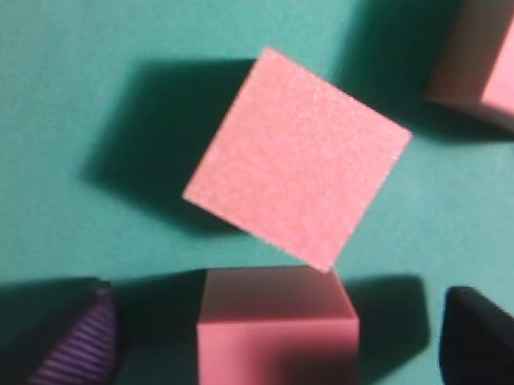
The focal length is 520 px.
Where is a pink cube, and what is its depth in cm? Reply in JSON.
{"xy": [278, 328], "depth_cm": 9.7}
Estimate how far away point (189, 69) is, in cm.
11.7
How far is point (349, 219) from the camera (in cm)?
9.4
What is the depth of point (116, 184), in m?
0.119
